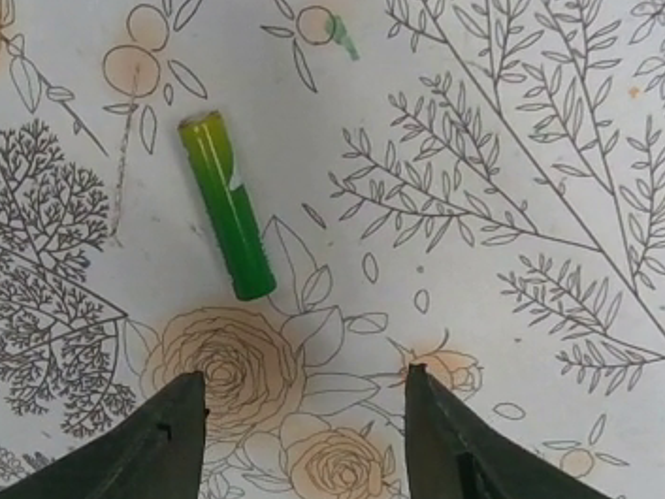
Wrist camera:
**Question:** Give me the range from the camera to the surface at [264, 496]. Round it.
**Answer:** 20 centimeters

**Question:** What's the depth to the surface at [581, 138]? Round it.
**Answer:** 17 centimeters

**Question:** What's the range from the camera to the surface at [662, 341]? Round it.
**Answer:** 19 centimeters

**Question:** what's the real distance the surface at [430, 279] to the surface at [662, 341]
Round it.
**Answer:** 6 centimeters

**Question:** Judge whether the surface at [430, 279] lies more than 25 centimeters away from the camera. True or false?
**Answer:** false

